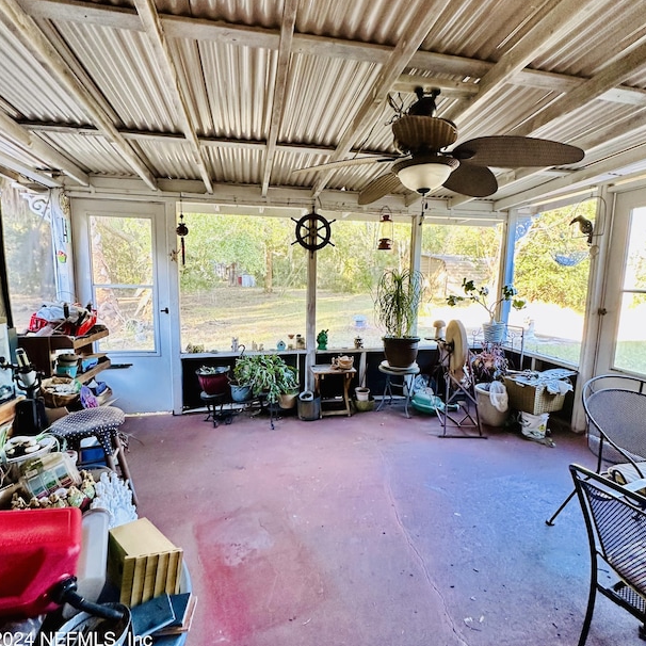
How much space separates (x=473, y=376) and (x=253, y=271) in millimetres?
2843

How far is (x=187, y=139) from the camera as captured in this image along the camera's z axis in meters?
2.50

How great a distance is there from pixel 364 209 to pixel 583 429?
3274 millimetres

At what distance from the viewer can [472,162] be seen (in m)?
1.89

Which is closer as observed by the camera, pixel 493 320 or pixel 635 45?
pixel 635 45

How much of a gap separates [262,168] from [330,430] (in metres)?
2.69

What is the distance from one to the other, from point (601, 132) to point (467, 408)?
9.16 feet

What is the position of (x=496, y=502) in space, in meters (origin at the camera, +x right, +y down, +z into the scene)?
(1.20, 1.25, 2.51)

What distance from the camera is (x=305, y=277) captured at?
4.39 metres

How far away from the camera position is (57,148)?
2.96 m

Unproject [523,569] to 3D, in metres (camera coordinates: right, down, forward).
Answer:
(1.07, 1.31, 1.92)

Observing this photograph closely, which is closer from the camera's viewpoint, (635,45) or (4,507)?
(4,507)

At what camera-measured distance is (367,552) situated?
2032mm

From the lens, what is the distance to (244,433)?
3.61 metres

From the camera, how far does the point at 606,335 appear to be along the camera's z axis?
3.46m

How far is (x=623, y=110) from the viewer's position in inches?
91.3

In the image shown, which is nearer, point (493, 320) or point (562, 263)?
point (562, 263)

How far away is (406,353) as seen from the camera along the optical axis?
12.1ft

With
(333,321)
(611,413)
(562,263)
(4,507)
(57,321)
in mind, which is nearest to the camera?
(4,507)

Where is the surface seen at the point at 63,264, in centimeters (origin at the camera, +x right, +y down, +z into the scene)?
(-260, -58, 359)

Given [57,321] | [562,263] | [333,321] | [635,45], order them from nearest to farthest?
[635,45], [57,321], [562,263], [333,321]

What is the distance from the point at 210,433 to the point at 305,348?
148cm

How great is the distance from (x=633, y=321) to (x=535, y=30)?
2827 mm
